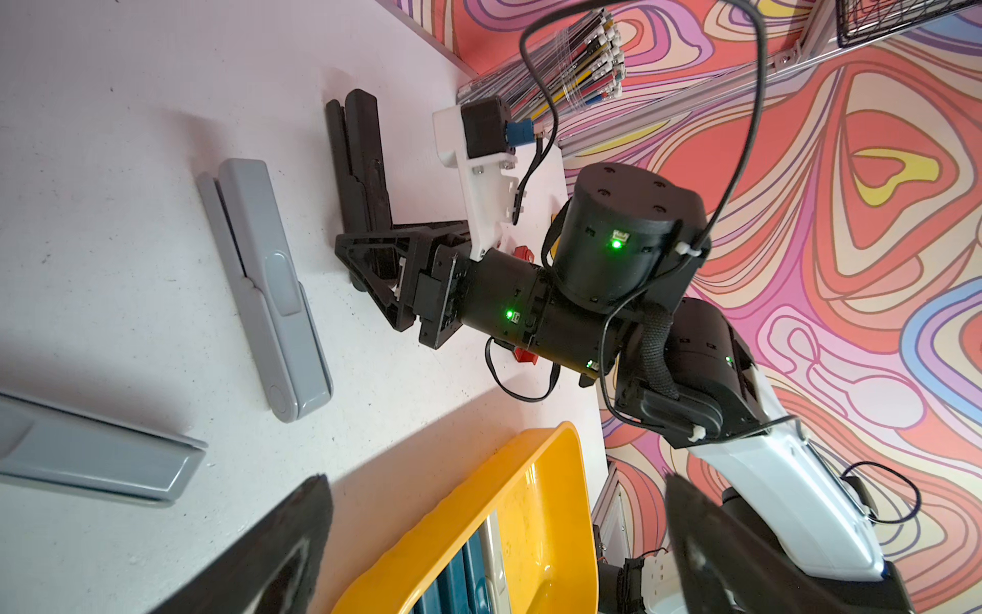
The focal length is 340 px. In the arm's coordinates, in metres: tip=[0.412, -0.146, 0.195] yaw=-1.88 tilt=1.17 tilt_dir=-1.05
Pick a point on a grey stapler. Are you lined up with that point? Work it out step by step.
Grey stapler: pixel (240, 203)
Where the gripper would land if it went straight down: (214, 454)
Offset right in the image ≈ -0.022 m (measured parallel to the ground, though from here the point appears right of the landing spot)
Offset up in the image ≈ 0.121 m
Image right, in the arm's axes = (cos(yaw), sin(yaw)) = (cos(-1.88), sin(-1.88)) = (-0.304, -0.953)
Image up, in the arm's axes = (-sin(yaw), cos(yaw)) = (0.953, -0.304)
Move = offset right * image right + offset up * image up = -0.022 * (-0.304, -0.953) + 0.121 * (0.953, -0.304) = (0.122, -0.016) m
New position = tip + move = (0.412, -0.146) + (0.122, -0.016) = (0.534, -0.162) m
Length of the move = sqrt(0.122^2 + (-0.016)^2) = 0.123 m
Lined up (within 0.02 m)? 0.123 >= 0.02, so no
